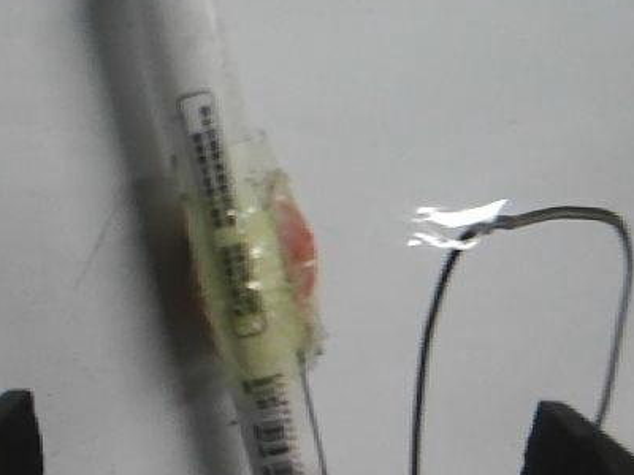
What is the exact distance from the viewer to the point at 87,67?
14.4 centimetres

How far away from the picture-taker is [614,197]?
0.240m

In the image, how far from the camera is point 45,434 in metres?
0.102

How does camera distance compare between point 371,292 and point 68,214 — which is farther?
point 371,292

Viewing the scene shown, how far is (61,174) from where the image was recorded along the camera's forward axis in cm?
14.4

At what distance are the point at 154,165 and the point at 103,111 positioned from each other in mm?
14

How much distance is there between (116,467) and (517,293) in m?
0.119

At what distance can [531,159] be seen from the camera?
21.7 centimetres

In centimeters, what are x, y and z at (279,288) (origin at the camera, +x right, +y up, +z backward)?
(-0.7, -1.0, -14.6)

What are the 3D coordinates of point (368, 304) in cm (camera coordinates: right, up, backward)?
(1.2, -1.6, -19.0)

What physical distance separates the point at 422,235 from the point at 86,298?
0.086m

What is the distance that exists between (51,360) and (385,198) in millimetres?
85

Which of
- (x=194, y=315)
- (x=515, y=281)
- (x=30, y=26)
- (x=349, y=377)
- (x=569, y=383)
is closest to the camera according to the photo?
(x=30, y=26)

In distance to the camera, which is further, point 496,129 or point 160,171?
point 496,129

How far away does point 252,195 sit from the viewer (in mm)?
142

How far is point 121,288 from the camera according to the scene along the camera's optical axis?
15.4 centimetres

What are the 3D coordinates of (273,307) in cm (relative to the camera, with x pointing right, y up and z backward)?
(-0.8, -1.3, -14.5)

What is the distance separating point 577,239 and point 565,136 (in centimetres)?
3.1

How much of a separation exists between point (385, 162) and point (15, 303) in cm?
9.0

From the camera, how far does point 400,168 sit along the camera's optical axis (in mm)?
190

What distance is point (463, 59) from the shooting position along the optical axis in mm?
197

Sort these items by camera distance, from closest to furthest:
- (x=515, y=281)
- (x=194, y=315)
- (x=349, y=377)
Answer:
(x=194, y=315) < (x=349, y=377) < (x=515, y=281)
